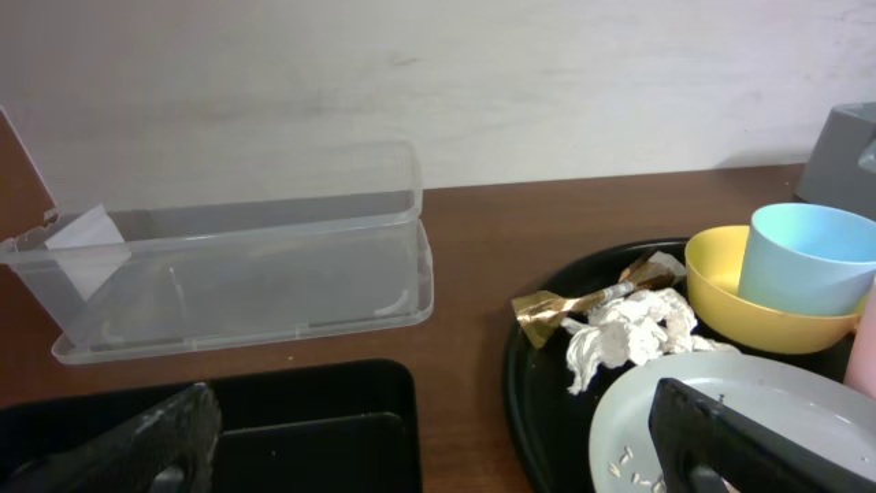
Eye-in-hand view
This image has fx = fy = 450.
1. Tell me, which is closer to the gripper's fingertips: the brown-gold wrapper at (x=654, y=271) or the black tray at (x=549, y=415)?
the black tray
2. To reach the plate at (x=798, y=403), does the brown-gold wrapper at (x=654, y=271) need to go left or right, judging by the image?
right
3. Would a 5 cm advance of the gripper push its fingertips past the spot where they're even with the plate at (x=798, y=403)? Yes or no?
no
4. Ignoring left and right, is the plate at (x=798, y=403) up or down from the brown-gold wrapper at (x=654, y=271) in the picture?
down
